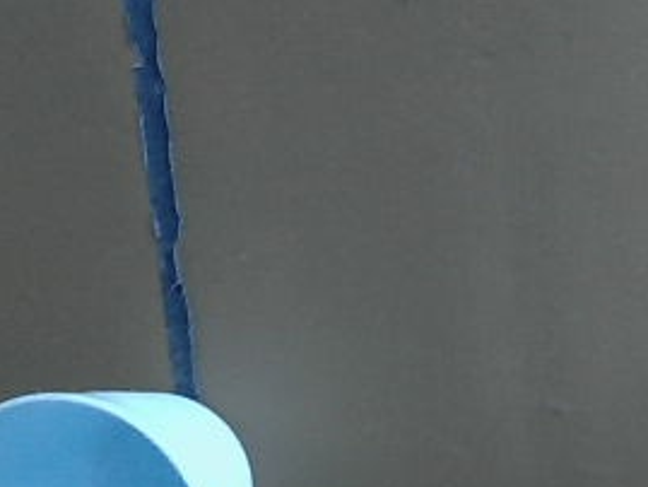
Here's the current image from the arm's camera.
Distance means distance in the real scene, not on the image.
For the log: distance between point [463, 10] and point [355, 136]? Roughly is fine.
5 cm
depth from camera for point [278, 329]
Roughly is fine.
34 cm
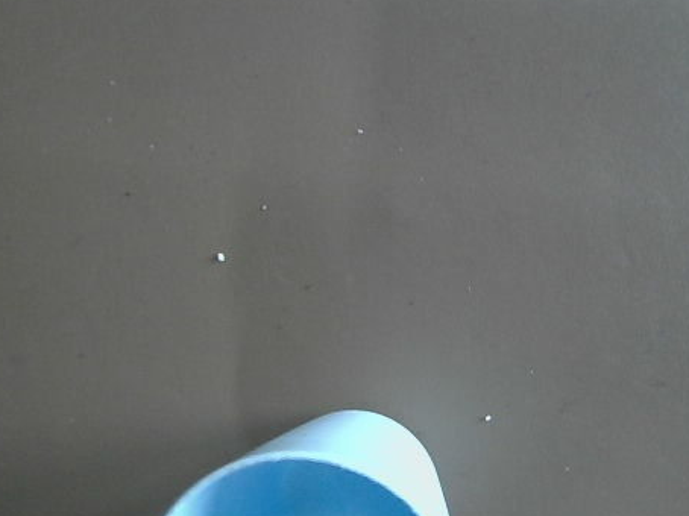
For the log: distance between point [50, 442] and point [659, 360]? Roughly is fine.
22 cm
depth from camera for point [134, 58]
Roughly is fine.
25 cm
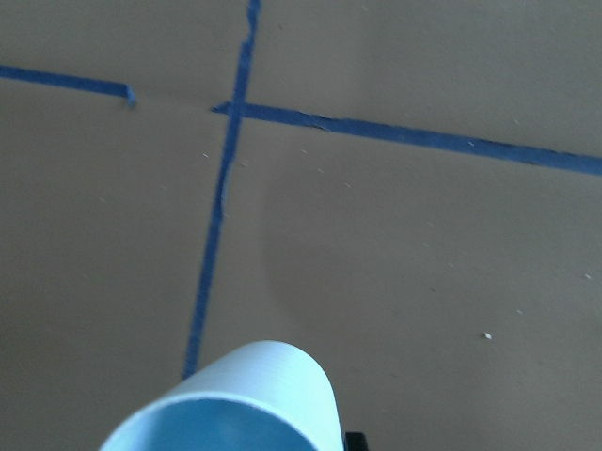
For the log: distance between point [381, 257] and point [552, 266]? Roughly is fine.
11 cm
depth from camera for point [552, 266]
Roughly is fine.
28 cm
